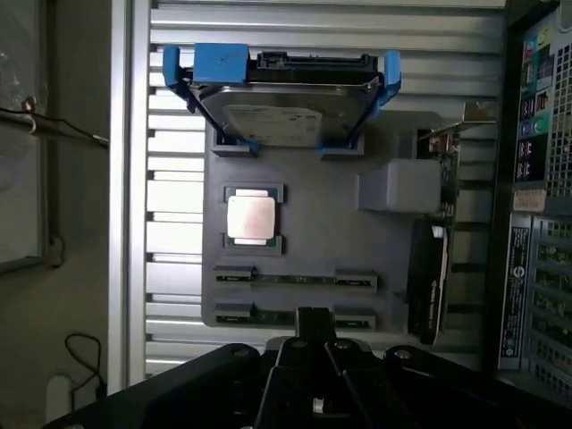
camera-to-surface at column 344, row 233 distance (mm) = 325
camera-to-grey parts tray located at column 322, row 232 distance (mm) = 325
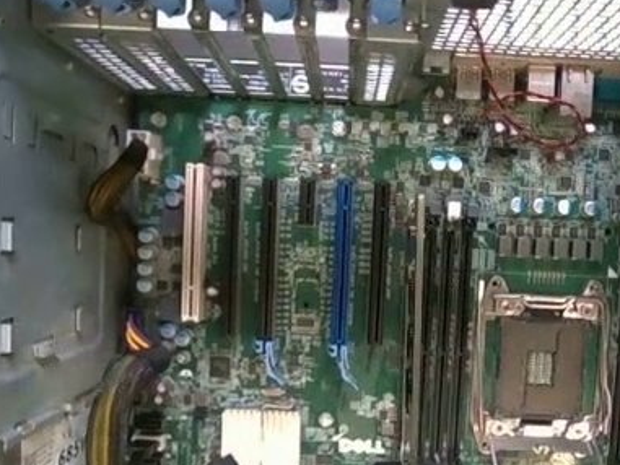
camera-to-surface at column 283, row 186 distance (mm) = 366
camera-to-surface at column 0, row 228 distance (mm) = 246
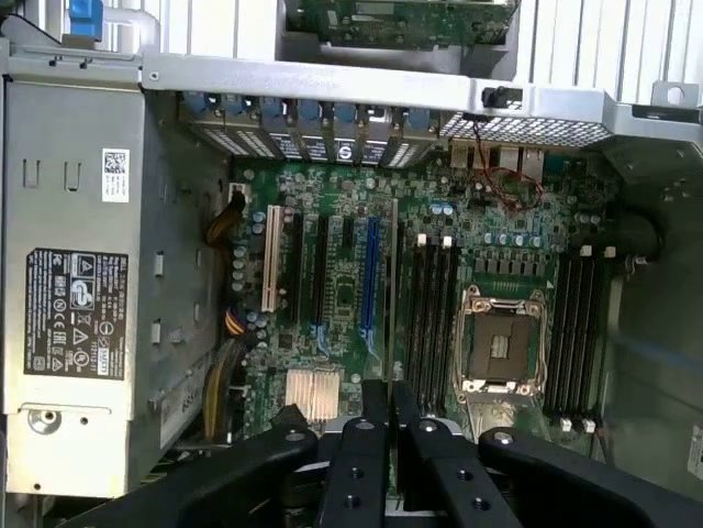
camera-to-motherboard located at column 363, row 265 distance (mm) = 365
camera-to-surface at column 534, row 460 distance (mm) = 92
